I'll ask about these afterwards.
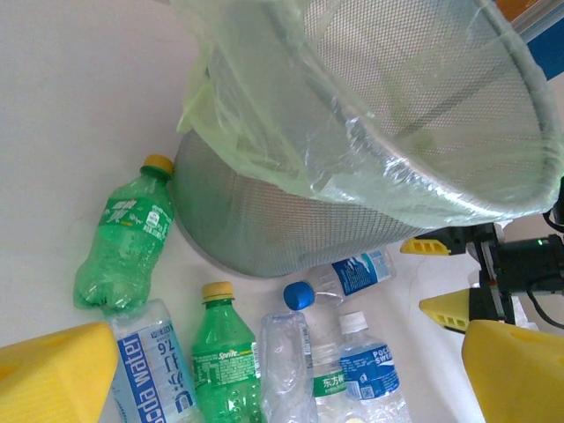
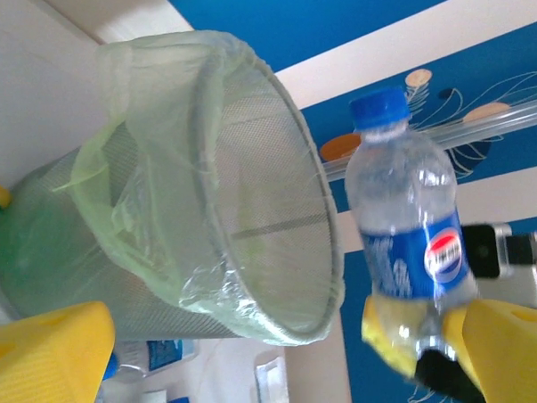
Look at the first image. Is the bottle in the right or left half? left
